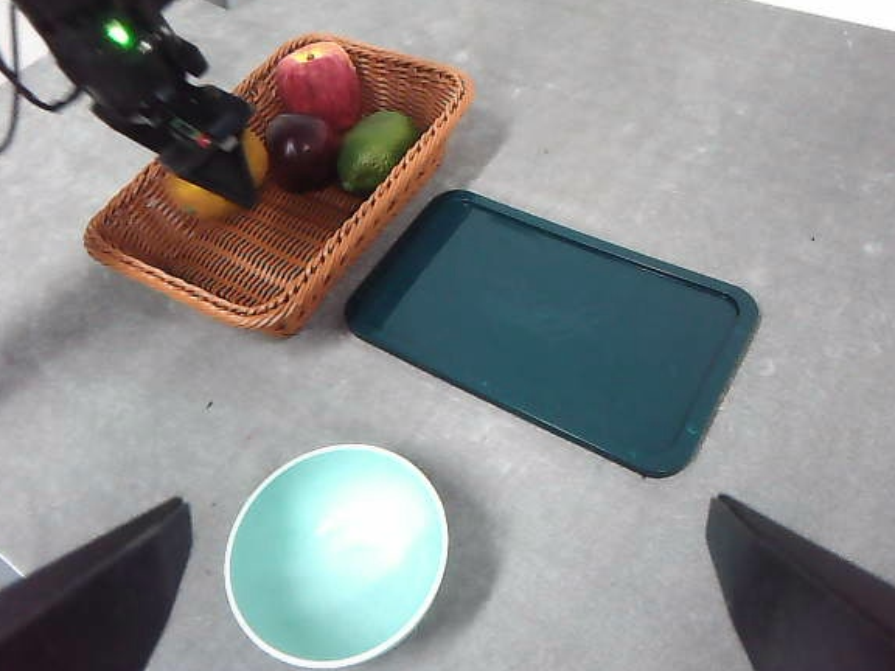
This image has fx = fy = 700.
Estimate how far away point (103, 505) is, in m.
0.463
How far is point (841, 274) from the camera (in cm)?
50.8
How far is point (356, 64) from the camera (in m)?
0.616
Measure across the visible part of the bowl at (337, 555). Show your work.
Physical size ≈ 11.7 cm
Opposite edges: (336, 446), (336, 667)
Apparent size = 667 - 446 = 221 px
